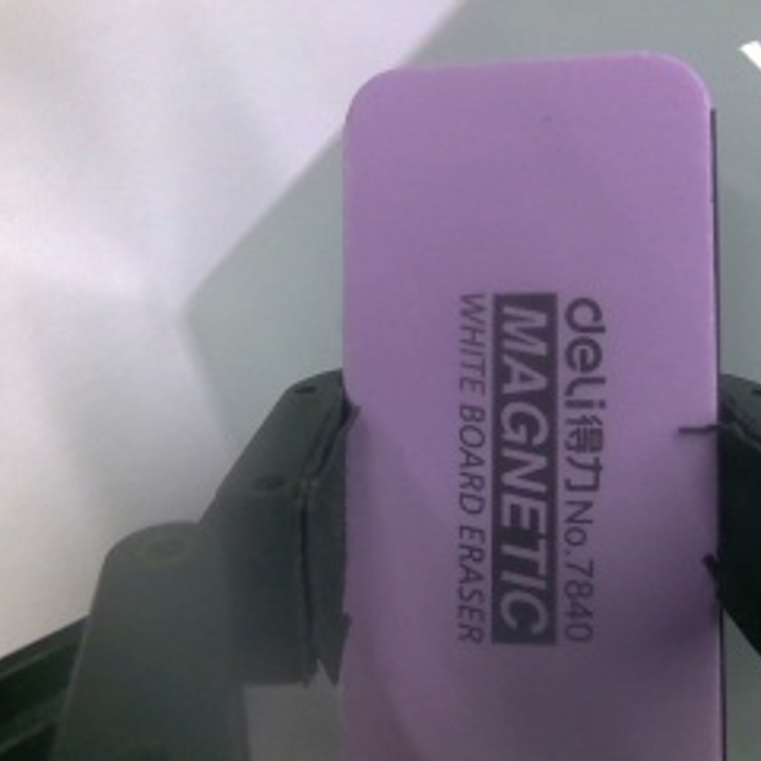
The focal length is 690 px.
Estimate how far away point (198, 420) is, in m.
0.168
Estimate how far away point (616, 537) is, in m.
0.077
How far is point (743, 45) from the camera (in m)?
0.113
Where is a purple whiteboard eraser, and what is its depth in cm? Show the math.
Pixel: (534, 613)
Opposite edges: (359, 407), (715, 407)
Apparent size = 715 - 359 = 356 px
Physical size ≈ 4.0 cm
Distance from the camera = focal length * physical size / apparent size = 690 * 4.0 / 356 = 7.8 cm
